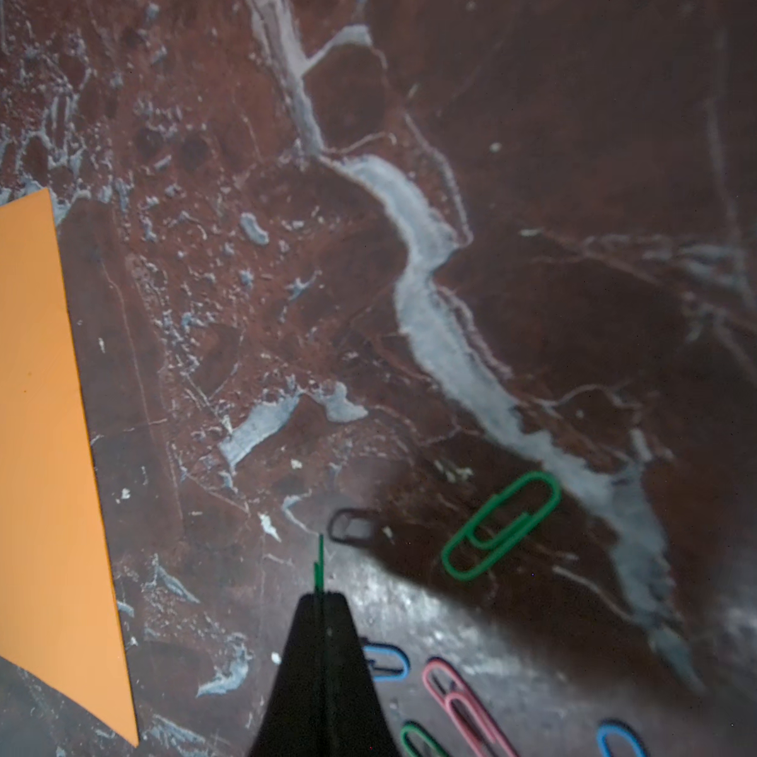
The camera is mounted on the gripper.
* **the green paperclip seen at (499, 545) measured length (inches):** 1.2
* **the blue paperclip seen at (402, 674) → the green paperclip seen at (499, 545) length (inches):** 1.7
